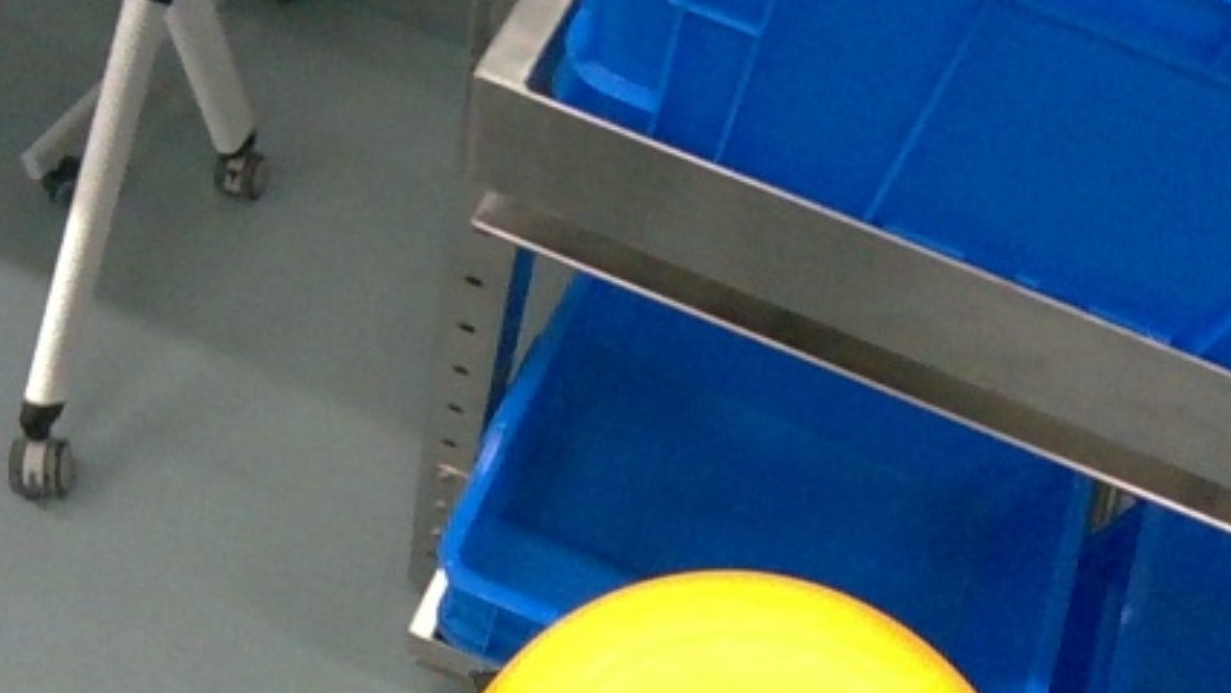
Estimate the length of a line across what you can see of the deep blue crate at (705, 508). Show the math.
Actual span ≈ 42.5 cm
Opposite edges: (482, 455), (1066, 596)
Span in pixels = √((1066 - 482)² + (596 - 455)²) = 601 px
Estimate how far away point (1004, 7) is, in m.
0.352
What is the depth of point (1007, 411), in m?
0.511
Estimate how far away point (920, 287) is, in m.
0.460
